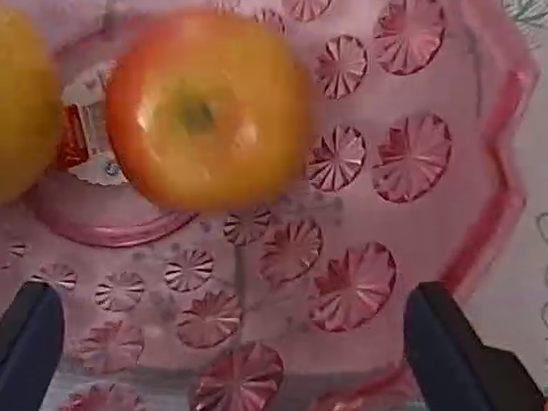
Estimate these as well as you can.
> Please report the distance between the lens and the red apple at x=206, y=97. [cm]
That's 17.6 centimetres.
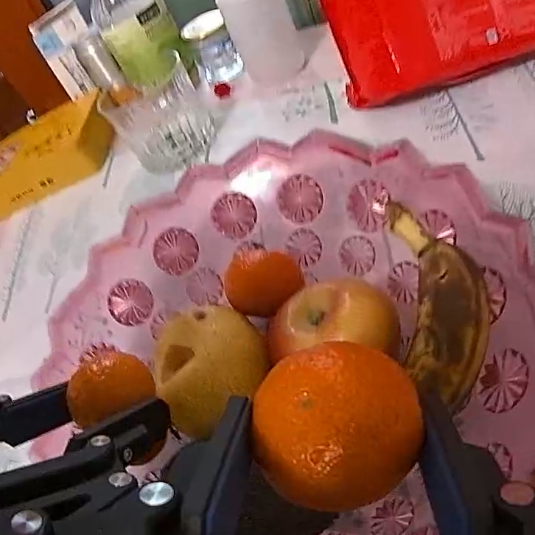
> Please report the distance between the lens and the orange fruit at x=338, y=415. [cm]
That's 9.8 centimetres.
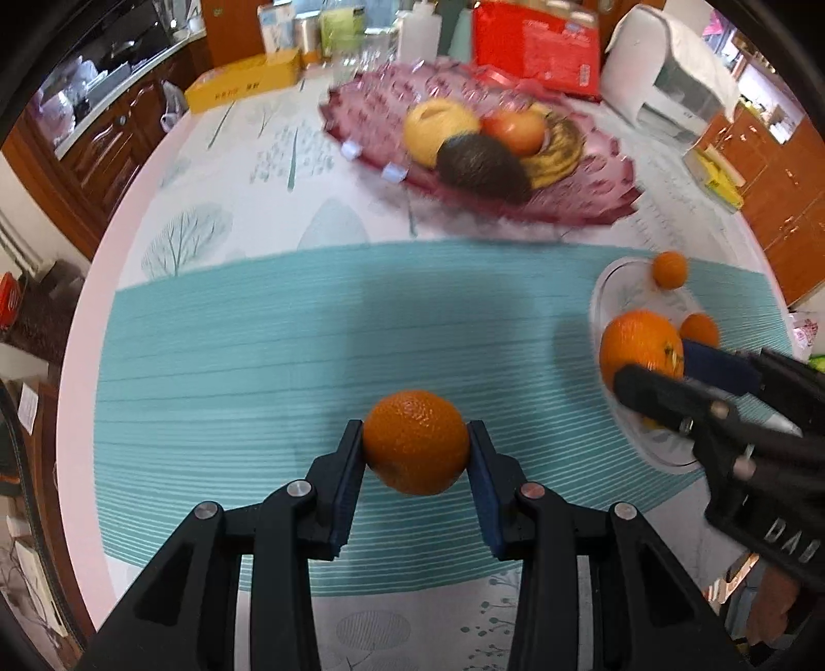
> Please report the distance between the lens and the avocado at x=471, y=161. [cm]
That's 18.2 centimetres.
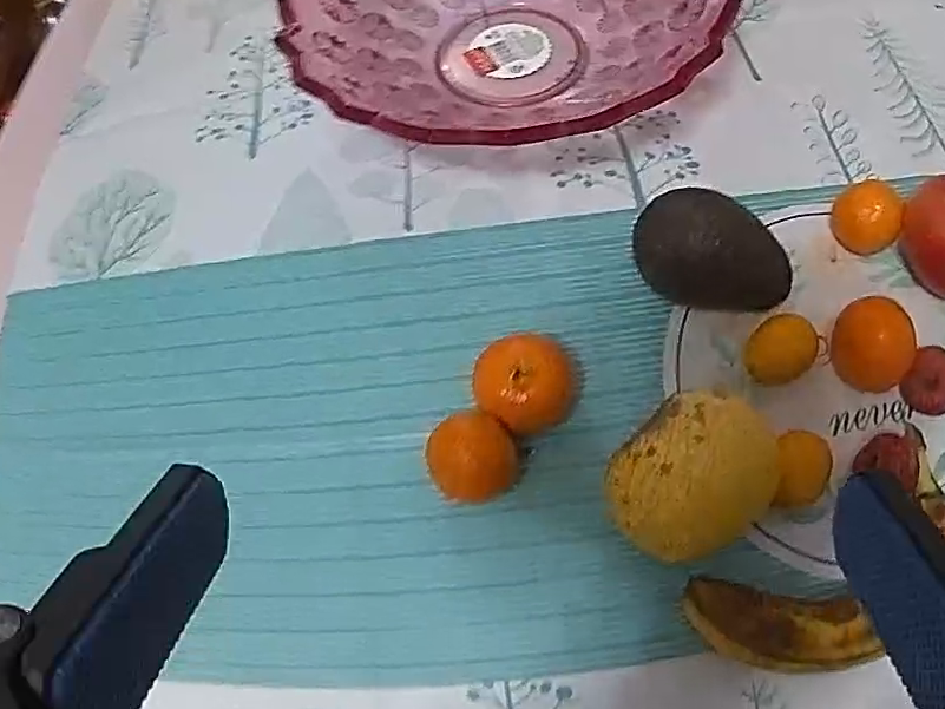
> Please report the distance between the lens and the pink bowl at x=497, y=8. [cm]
That's 47.4 centimetres.
